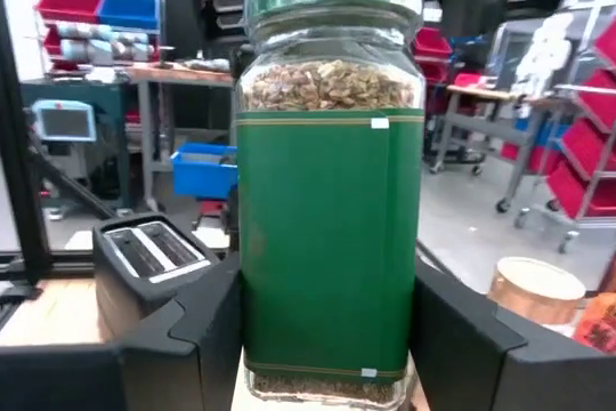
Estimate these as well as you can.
- Are my finger tips less than 1 inch off from the green-lidded jar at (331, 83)?
= no
